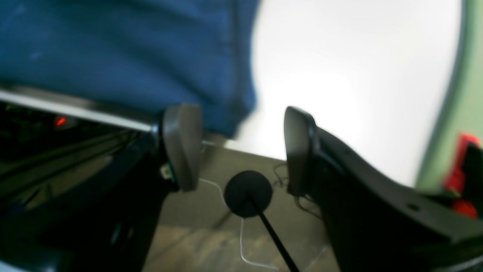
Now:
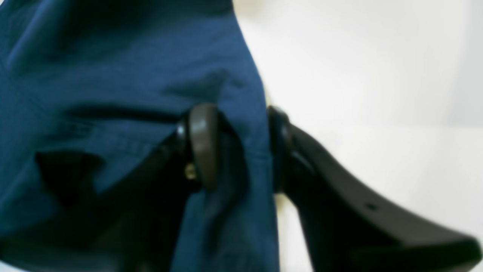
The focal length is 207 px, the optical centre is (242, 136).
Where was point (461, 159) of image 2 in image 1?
out of view
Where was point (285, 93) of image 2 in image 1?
out of view
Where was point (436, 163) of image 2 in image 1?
out of view
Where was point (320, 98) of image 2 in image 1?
out of view
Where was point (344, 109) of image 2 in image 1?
out of view
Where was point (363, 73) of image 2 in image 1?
out of view
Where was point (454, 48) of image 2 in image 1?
out of view
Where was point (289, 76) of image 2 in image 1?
out of view
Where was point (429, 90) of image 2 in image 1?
out of view
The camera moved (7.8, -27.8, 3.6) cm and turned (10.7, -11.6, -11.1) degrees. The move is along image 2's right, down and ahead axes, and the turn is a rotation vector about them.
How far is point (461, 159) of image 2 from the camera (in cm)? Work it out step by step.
Same point in image 1: out of view, so can't triangulate
Depth ≈ 11.3 cm
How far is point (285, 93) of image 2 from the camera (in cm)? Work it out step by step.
Same point in image 1: out of view, so can't triangulate
Depth ≈ 11.5 cm
